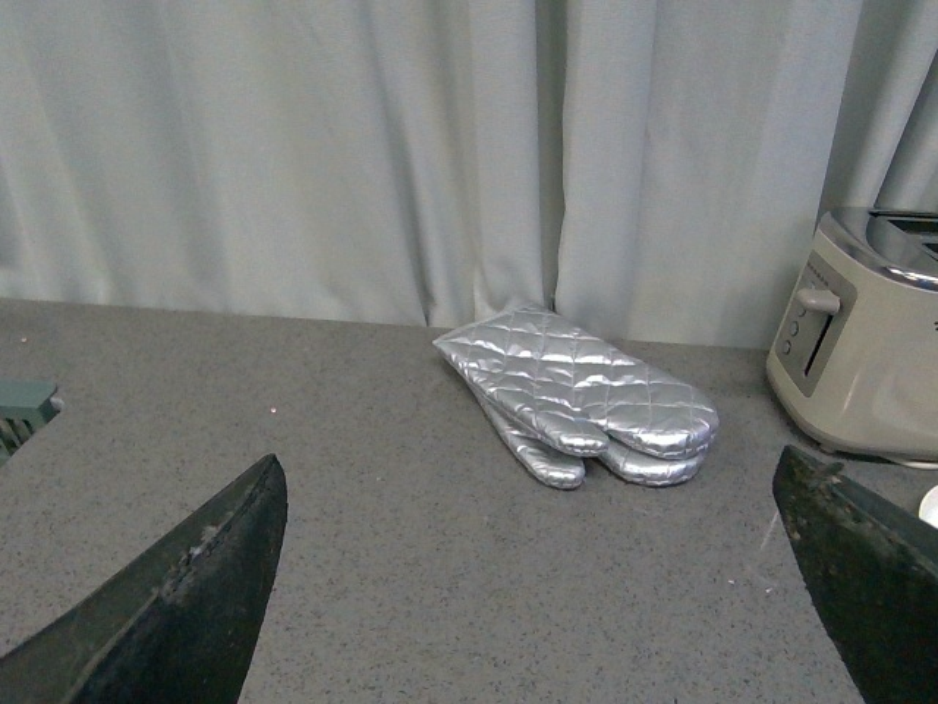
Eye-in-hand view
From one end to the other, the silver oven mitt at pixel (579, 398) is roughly 27.8 cm.
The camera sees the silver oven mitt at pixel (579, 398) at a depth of 53.9 cm.
